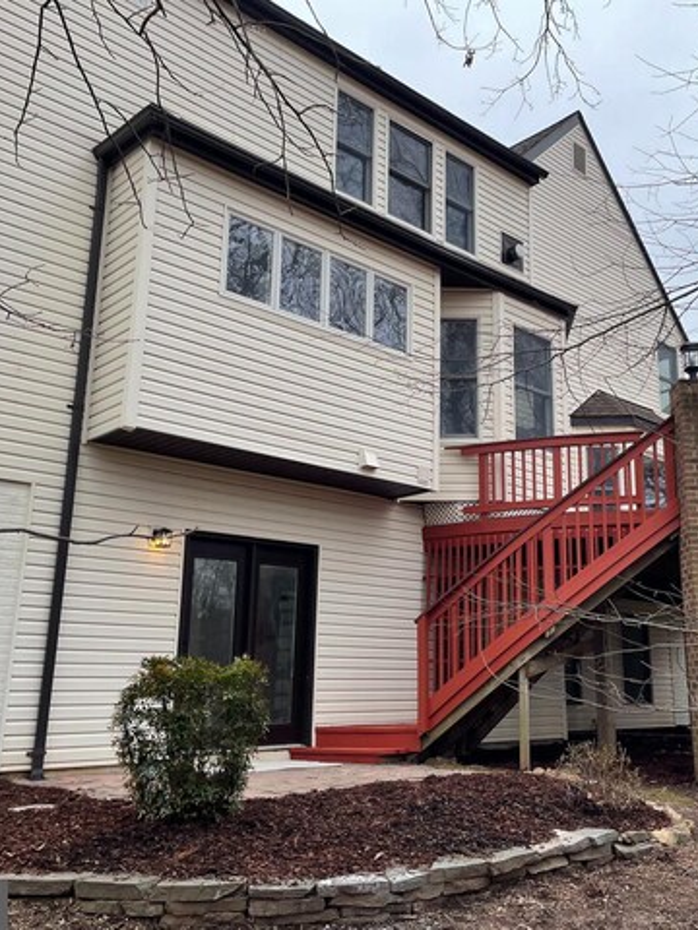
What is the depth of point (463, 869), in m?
4.379
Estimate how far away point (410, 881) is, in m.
4.176
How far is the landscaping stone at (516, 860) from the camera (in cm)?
458.2
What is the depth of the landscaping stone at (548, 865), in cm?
470.3
